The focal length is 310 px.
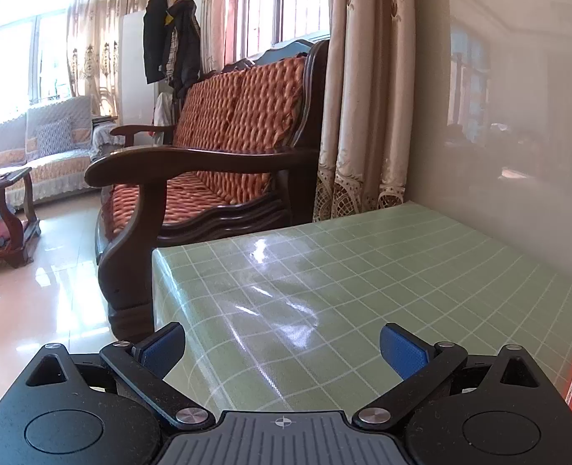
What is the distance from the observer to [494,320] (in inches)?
11.13

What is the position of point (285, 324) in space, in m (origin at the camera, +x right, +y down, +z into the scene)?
(-0.001, 0.084, 0.277)

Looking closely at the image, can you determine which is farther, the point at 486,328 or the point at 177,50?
the point at 177,50

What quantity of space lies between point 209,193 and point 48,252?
96.9 cm

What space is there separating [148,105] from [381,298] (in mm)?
2893

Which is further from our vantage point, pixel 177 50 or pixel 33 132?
pixel 33 132

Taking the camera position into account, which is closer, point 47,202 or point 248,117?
point 248,117

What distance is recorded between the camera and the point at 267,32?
1.38m

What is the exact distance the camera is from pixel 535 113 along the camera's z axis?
0.40 meters

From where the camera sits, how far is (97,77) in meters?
2.59

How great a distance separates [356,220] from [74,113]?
3005 mm

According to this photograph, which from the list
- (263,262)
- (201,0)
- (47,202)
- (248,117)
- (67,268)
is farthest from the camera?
(47,202)

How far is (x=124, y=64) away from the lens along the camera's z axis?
240.5cm

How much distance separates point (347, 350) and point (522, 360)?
0.19 m

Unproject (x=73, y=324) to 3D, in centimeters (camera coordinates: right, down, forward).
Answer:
(-72.5, 30.3, 84.7)

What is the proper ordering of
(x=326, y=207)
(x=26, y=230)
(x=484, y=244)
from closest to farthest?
(x=484, y=244)
(x=326, y=207)
(x=26, y=230)

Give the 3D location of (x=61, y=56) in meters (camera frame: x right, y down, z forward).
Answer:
(-2.424, -1.967, 2.321)

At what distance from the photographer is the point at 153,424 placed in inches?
2.05

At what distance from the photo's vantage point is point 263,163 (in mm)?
736

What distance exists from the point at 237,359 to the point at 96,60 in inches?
143.03

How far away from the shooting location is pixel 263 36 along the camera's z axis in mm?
1427

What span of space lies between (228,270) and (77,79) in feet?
11.47

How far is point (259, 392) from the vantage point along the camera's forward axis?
20.3 cm
